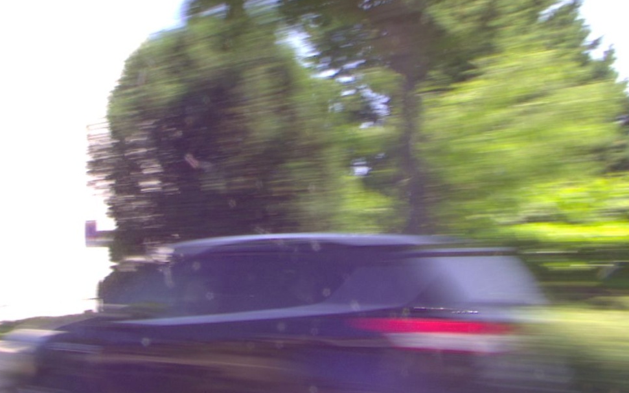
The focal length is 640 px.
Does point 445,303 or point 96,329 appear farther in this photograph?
point 96,329

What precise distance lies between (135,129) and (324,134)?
3853 millimetres

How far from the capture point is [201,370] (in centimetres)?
410

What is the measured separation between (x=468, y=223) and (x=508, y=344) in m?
8.29

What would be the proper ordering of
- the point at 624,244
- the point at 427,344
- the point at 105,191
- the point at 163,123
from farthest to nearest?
the point at 105,191
the point at 163,123
the point at 624,244
the point at 427,344

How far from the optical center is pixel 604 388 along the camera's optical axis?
201 inches

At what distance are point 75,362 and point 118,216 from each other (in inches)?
323

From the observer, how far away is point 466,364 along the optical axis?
3.48 meters

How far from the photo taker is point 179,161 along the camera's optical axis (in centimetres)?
1167

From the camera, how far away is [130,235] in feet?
42.7

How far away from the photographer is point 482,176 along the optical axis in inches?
442

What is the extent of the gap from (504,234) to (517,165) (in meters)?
1.00

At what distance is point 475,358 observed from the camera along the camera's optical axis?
3483mm

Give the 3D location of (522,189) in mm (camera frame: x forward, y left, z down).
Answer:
(10459, -3264, -88)

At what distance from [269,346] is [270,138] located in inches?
333

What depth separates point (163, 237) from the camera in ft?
40.4

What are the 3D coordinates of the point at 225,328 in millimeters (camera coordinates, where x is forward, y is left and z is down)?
(4163, 602, 849)

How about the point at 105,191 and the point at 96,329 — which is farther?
the point at 105,191

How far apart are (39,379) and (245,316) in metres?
2.04

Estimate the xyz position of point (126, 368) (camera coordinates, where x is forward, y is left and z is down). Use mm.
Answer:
(4423, 1366, 1192)

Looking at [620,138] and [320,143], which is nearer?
[320,143]

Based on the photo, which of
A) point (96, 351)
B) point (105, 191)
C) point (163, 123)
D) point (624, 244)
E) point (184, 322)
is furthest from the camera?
point (105, 191)

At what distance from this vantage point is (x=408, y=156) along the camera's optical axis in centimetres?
695
